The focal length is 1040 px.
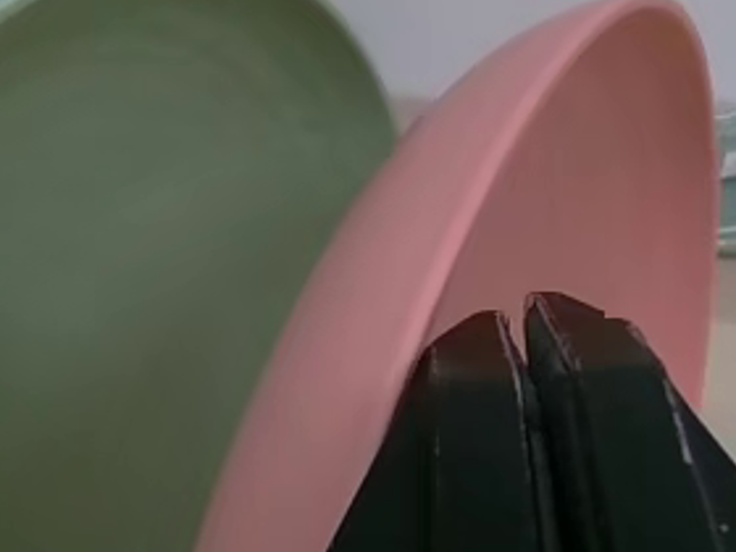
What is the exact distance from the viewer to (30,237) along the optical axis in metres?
0.149

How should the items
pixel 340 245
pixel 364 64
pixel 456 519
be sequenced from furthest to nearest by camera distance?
pixel 364 64 → pixel 340 245 → pixel 456 519

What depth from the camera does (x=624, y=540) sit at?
0.206 ft

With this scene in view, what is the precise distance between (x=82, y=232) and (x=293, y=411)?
0.083 meters

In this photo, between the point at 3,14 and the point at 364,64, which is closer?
the point at 3,14

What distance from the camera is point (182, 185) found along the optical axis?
176 mm

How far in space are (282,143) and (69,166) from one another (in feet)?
0.159

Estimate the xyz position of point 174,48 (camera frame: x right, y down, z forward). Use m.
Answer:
(-0.029, -0.035, 0.159)

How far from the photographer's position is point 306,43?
18.5 cm

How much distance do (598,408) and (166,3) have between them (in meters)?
0.103

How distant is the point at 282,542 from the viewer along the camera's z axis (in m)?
0.082

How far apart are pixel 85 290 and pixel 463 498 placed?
109mm

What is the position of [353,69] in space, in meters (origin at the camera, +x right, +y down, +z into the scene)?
(-0.003, -0.039, 0.197)

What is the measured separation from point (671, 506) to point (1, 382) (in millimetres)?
113

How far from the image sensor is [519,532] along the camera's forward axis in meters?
0.064

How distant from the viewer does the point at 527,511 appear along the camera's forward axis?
0.065m

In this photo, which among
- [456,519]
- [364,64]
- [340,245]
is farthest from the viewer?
[364,64]

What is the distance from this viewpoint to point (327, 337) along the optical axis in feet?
0.290

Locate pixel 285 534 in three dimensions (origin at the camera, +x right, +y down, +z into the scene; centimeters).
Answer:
(-0.6, 2.0, 8.2)

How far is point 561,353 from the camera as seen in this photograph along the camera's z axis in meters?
0.080

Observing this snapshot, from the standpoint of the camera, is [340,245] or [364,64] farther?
[364,64]

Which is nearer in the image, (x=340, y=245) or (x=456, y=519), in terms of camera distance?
(x=456, y=519)
